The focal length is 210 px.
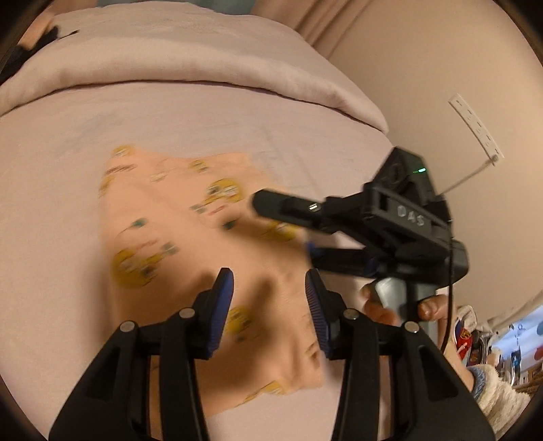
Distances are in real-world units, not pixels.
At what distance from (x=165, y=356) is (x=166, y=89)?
0.328 metres

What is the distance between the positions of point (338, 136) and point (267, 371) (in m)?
0.439

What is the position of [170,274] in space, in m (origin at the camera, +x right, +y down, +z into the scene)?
(-0.067, 0.035, 0.125)

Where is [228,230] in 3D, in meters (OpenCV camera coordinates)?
(-0.035, 0.006, 0.166)

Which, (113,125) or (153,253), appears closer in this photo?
(153,253)

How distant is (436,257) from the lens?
10.8 cm

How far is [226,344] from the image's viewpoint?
0.406 feet

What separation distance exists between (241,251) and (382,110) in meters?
1.188

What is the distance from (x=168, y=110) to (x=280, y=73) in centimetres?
24.1

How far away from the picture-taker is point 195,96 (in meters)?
0.257

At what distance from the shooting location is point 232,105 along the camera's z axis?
28.6cm

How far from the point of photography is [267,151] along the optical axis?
0.267 metres

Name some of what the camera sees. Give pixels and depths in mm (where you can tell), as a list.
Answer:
- bed sheet [51, 210]
- peach garment [176, 231]: 143 mm

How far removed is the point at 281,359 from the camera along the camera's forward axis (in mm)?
135

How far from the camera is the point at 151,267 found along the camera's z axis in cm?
12.1

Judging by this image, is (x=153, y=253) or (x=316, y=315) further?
(x=153, y=253)

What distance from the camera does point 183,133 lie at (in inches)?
8.39

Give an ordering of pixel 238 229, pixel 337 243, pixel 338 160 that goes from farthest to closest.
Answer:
1. pixel 338 160
2. pixel 337 243
3. pixel 238 229
